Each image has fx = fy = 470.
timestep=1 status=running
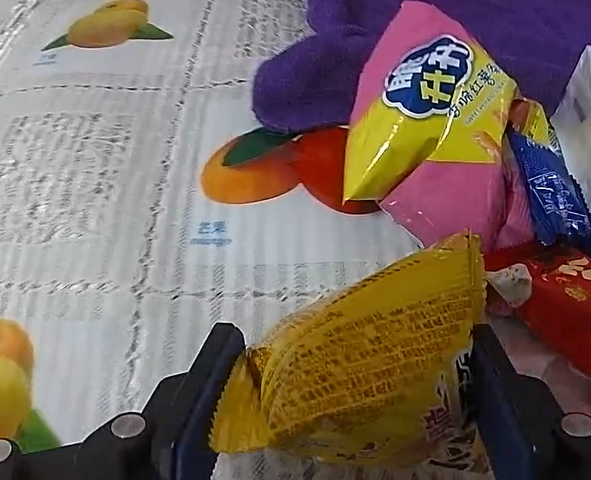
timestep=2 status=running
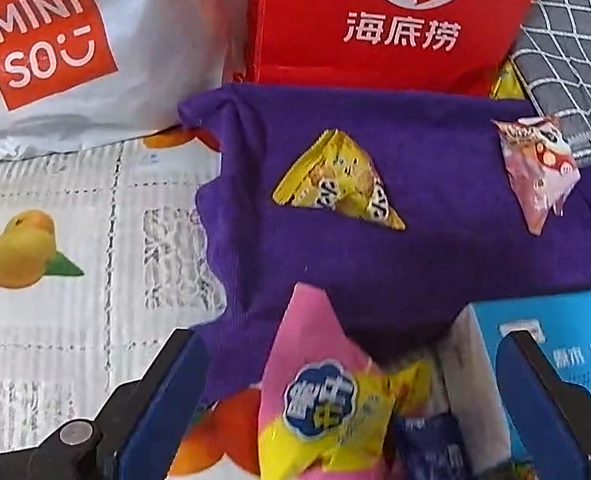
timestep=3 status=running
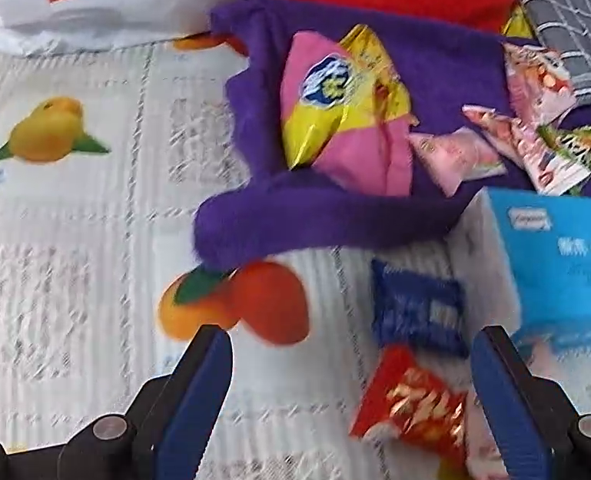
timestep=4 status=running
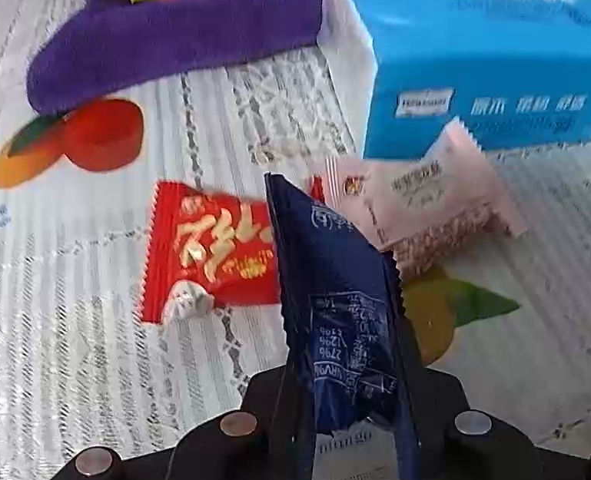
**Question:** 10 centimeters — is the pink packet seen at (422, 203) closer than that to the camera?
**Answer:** no

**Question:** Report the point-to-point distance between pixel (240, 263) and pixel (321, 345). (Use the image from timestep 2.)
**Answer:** approximately 7.6 centimeters

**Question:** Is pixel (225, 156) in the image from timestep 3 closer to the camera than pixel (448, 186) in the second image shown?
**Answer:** yes

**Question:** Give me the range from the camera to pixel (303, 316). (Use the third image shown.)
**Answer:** approximately 25.8 centimeters

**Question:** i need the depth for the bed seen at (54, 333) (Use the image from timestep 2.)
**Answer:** approximately 25.7 centimeters

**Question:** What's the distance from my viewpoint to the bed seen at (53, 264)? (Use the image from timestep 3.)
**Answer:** approximately 24.7 centimeters

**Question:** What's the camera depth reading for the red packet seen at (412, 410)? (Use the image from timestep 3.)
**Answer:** approximately 21.4 centimeters

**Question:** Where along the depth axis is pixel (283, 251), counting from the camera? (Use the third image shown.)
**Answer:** approximately 27.6 centimeters

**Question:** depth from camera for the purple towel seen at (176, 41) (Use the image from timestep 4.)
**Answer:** approximately 21.7 centimeters

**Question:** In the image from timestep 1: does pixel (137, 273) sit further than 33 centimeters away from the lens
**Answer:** no

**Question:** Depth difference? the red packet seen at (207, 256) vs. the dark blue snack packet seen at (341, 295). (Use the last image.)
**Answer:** approximately 2.9 centimeters

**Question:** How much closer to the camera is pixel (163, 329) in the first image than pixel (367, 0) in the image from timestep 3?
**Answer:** 20.9 centimeters

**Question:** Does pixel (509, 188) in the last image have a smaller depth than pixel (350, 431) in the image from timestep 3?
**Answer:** yes

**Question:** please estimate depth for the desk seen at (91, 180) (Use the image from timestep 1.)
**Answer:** approximately 19.9 centimeters

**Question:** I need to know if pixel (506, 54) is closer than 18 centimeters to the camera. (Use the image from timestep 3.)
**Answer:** no

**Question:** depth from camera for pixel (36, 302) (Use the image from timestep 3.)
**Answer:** approximately 23.4 centimeters

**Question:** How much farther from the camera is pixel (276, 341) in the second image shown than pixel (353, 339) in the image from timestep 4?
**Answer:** 11.6 centimeters

